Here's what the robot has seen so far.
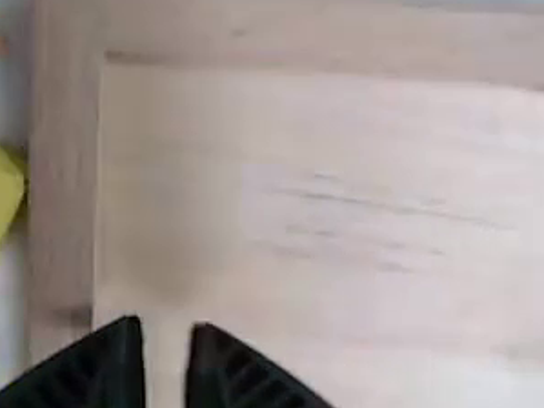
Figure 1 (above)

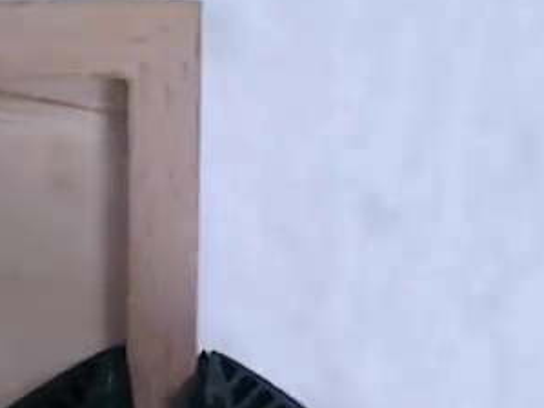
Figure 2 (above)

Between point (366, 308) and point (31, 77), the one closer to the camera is point (31, 77).
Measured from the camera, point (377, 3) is 0.150 m away.
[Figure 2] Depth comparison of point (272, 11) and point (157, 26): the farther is point (272, 11).
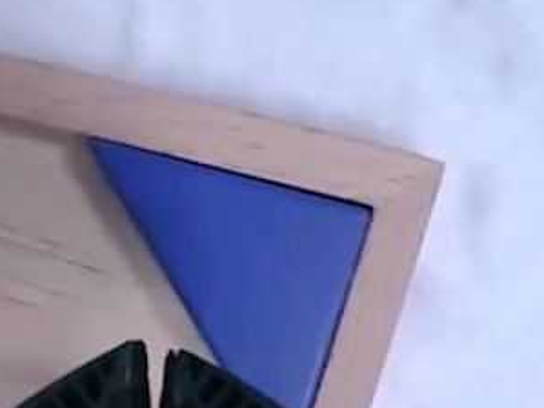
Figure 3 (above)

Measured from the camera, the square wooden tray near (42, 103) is 0.133 m away.
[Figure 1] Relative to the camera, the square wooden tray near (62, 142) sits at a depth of 0.130 m.
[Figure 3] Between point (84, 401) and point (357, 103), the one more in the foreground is point (84, 401).
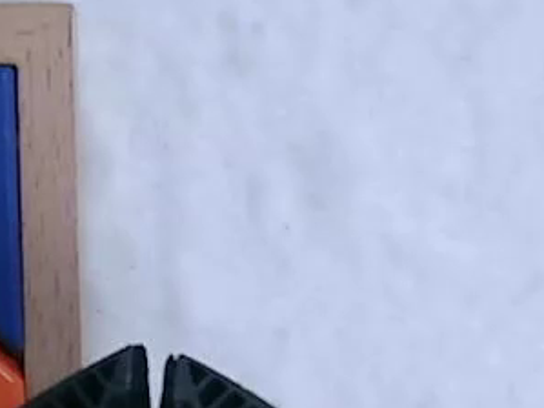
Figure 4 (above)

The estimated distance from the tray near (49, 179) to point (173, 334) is 0.036 m.
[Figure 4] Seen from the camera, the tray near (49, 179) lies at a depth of 0.135 m.
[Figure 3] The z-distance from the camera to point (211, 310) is 0.140 m.
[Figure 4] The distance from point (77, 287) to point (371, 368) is 0.056 m.
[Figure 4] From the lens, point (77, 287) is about 0.137 m away.
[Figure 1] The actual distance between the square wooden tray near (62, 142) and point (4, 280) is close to 0.032 m.
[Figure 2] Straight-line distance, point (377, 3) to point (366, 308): 0.055 m.
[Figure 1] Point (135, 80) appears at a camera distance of 0.131 m.
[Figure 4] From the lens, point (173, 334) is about 0.147 m away.
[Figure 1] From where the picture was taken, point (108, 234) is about 0.142 m away.
